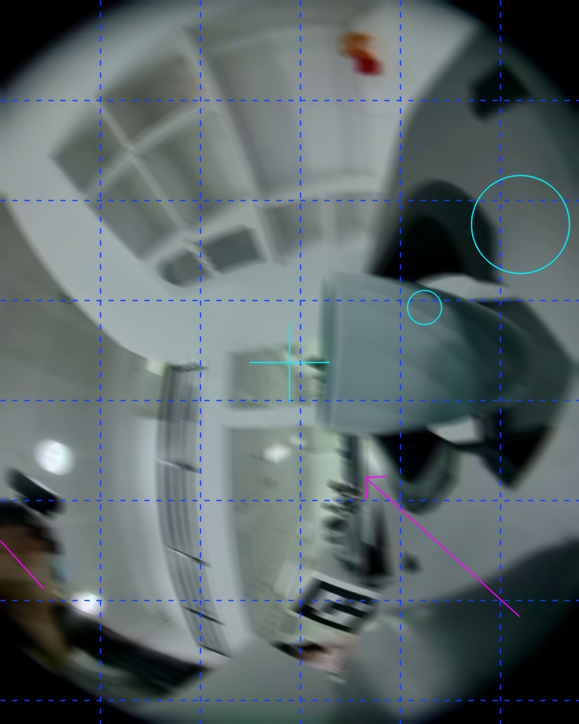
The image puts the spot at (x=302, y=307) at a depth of 146 centimeters.
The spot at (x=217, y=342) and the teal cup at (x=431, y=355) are 213 centimeters apart.
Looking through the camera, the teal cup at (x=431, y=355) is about 5 centimeters away.
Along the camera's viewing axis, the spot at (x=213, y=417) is 200 centimeters out.
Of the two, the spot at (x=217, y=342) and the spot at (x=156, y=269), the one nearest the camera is the spot at (x=156, y=269).
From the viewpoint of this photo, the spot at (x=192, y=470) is 196 centimeters away.
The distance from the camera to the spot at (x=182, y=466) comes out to 200 centimeters.
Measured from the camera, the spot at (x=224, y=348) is 217 centimeters away.
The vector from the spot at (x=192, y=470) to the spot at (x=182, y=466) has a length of 20 centimeters.
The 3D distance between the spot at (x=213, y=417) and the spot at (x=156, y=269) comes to 181 centimeters.
